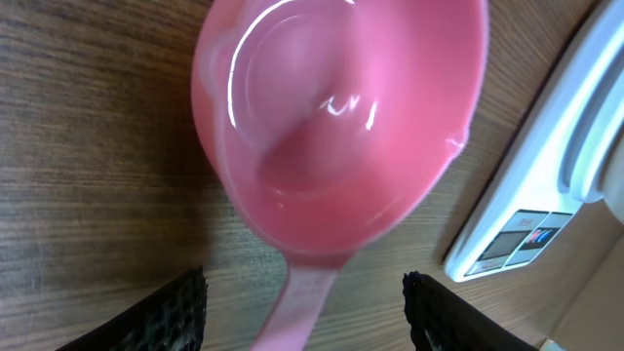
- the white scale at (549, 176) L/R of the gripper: right
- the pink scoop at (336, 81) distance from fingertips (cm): 6.2
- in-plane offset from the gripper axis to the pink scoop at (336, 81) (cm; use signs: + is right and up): 0.8, 5.6
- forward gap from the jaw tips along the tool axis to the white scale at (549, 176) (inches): 3.8
